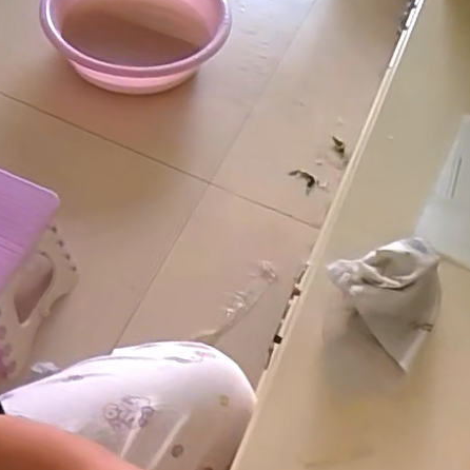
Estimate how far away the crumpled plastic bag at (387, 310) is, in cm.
60.8
